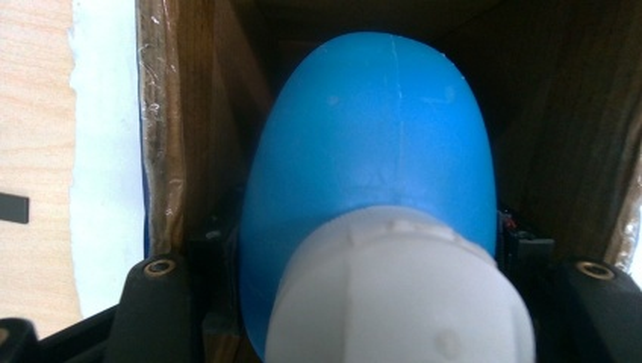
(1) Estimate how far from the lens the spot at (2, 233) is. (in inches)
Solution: It's about 10.0 in away.
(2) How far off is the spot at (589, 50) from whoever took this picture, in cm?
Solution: That's 8.3 cm.
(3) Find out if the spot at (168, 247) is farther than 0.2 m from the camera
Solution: no
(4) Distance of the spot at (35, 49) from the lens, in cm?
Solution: The depth is 22.5 cm.
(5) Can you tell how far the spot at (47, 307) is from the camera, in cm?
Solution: Looks like 26.5 cm.
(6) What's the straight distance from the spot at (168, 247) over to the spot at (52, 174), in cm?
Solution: Just about 24.0 cm.
